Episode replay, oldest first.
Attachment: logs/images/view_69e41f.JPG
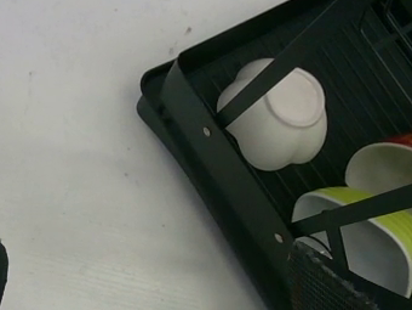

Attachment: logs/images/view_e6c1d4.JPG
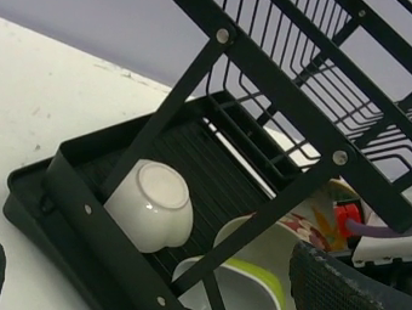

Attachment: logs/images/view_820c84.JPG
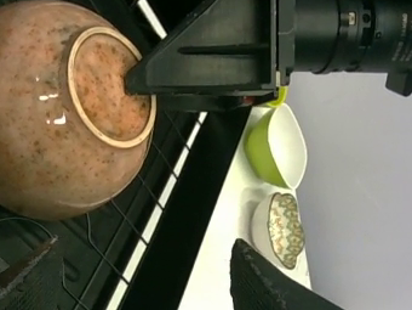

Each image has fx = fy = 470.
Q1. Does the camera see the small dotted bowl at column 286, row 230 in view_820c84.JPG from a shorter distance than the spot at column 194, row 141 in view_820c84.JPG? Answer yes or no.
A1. no

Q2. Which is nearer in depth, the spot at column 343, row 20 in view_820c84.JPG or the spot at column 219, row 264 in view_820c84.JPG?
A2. the spot at column 343, row 20 in view_820c84.JPG

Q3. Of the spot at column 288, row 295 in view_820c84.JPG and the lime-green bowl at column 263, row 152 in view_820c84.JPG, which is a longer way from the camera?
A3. the lime-green bowl at column 263, row 152 in view_820c84.JPG

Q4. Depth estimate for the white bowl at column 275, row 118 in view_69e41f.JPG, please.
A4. approximately 37.4cm

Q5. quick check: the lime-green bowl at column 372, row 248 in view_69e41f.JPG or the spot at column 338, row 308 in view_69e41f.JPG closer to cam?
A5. the spot at column 338, row 308 in view_69e41f.JPG

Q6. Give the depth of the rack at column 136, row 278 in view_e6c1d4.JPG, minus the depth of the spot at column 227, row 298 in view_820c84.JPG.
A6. -15.7cm

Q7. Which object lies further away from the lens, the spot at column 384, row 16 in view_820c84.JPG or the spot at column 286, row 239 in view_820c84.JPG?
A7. the spot at column 286, row 239 in view_820c84.JPG

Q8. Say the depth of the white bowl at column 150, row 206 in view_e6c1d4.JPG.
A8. approximately 40.9cm

